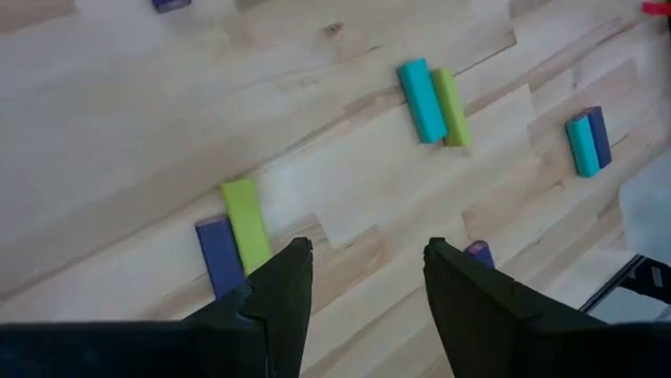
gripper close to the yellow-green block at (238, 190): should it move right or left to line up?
Left

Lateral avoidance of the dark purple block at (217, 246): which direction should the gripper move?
Right

